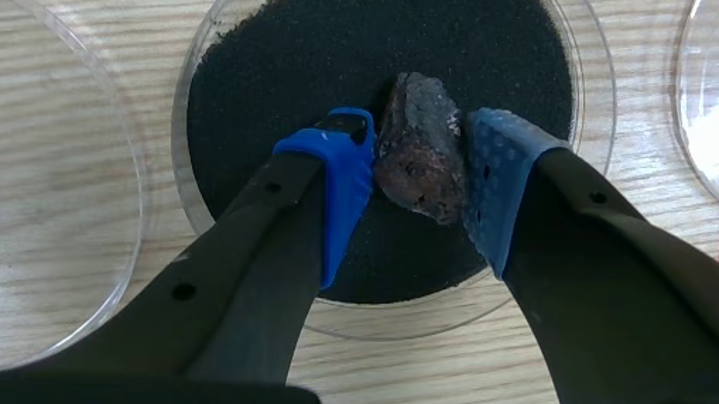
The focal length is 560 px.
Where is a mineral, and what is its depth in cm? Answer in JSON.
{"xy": [423, 158], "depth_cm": 13.9}
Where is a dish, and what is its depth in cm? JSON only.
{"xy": [195, 62], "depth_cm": 11.6}
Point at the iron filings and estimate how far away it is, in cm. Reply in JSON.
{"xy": [322, 48], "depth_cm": 11.9}
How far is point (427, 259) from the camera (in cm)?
13.7
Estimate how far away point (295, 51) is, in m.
0.12
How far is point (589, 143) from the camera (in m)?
0.14
